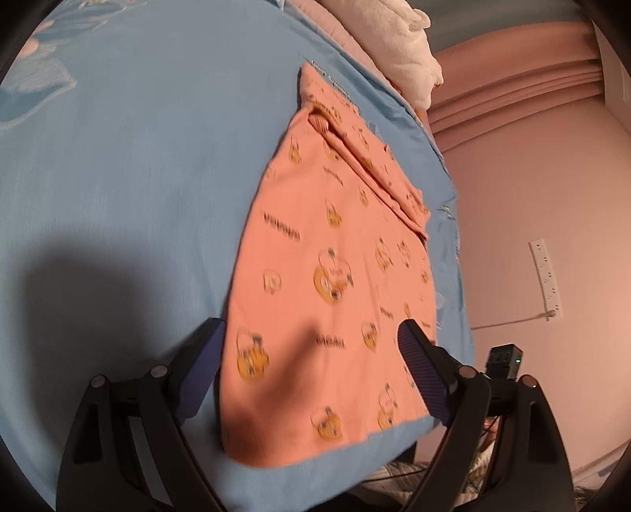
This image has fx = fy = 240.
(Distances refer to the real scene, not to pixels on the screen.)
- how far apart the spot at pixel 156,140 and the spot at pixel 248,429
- 15.4 cm
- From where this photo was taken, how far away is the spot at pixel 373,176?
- 31.7 cm
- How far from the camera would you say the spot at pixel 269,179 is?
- 15.4 cm
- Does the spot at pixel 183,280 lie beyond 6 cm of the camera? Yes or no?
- Yes
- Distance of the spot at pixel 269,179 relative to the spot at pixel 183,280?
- 8.8 cm
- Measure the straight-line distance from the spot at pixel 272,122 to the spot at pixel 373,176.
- 18.0 cm
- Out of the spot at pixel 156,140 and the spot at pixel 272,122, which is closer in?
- The spot at pixel 156,140
